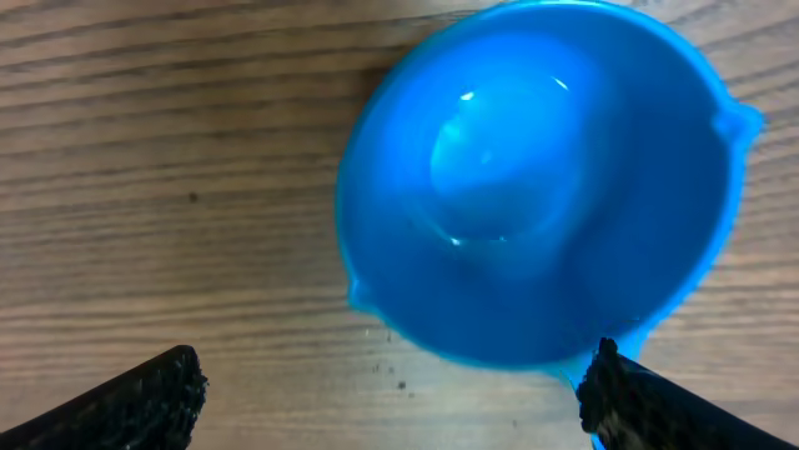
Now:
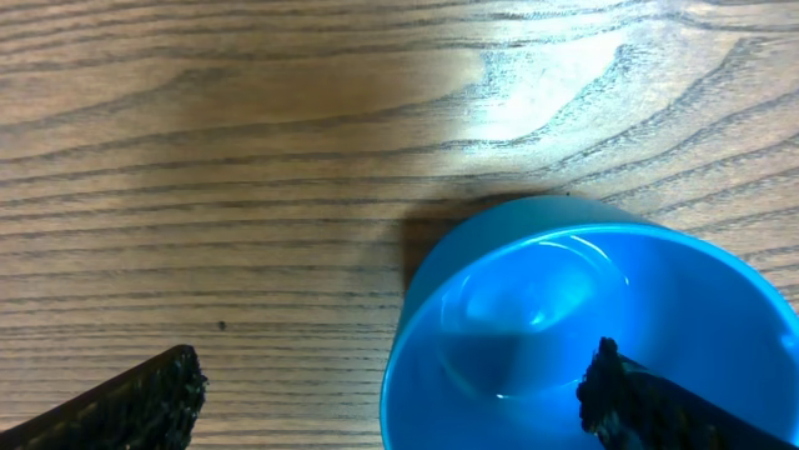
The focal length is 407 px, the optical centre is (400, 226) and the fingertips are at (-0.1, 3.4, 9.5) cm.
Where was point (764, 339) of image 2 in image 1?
[699, 128]
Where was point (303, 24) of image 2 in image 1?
out of view
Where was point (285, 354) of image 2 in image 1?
[258, 222]
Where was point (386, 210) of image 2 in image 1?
[344, 60]
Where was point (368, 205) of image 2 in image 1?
[325, 56]
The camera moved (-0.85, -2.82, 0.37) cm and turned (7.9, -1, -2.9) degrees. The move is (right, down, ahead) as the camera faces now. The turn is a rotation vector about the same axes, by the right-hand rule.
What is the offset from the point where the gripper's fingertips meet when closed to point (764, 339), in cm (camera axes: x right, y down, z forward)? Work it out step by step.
Match in image 1: (699, 128)
Lens distortion: small
Without the rotation = (699, 128) rotated by (-7.9, 1, 2.9) degrees = (707, 200)
Shift in y = 200 - 339 = -139 px
Pixels from centre = 200 - 226 = -26 px
Depth = (focal length * move down - pixels from centre * move ahead) / shift = (407 * (-2.82) - (-26) * 0.37) / (-139) = (-1147.74 - (-9.62)) / (-139) = -1138.12 / (-139) = 8.2 cm
Right of the camera = (x - centre x) * depth / focal length = (764 - 400) * 8.2 / 407 = 7.3 cm
Down from the camera = (y - centre y) * depth / focal length = (339 - 226) * 8.2 / 407 = 2.3 cm
From the fingertips = (right, down, depth) - fingertips = (7.3, 2.3, 8.2) - (-0.1, 3.4, 9.5) = (7.4, -1.1, -1.3) cm
If I closed now, would that point be between the fingertips? no
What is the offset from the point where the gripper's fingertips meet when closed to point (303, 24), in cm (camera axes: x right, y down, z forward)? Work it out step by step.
Match in image 1: out of view, so can't triangulate
Estimated depth ~ 11.0 cm
Right of the camera = (x - centre x) * depth / focal length = (303 - 400) * 11.0 / 407 = -2.6 cm
Down from the camera = (y - centre y) * depth / focal length = (24 - 226) * 11.0 / 407 = -5.5 cm
From the fingertips = (right, down, depth) - fingertips = (-2.6, -5.5, 11.0) - (-0.1, 3.4, 9.5) = (-2.5, -8.9, 1.5) cm
If I closed now, would that point be between the fingertips? no
